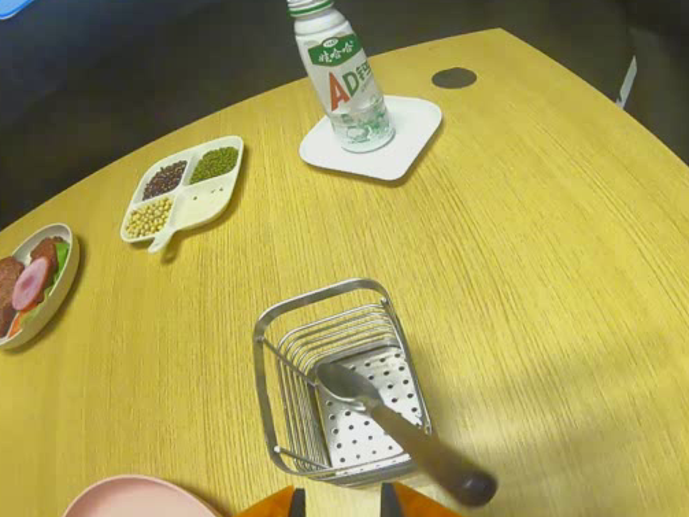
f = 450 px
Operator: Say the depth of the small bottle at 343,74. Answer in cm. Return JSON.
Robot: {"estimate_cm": 37.6}
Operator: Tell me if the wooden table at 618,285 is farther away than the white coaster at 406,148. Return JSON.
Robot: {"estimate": false}
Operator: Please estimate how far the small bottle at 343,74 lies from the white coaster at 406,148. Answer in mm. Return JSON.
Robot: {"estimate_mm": 103}
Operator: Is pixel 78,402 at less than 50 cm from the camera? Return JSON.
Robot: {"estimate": true}
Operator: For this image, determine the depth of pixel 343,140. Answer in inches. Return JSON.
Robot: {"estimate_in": 17.6}
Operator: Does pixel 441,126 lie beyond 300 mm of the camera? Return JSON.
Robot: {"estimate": true}
